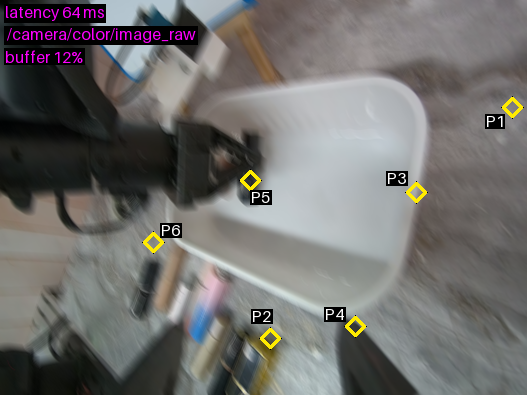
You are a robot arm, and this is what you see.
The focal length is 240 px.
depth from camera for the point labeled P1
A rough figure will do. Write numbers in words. eighteen centimetres
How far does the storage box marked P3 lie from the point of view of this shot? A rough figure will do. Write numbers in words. fifteen centimetres
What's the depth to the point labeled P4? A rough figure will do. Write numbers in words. nine centimetres
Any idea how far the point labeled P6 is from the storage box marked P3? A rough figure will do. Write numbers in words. thirty-eight centimetres
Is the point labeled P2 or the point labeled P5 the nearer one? the point labeled P2
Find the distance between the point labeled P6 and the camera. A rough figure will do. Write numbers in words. forty centimetres
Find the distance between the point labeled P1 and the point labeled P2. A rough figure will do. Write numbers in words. twenty-seven centimetres
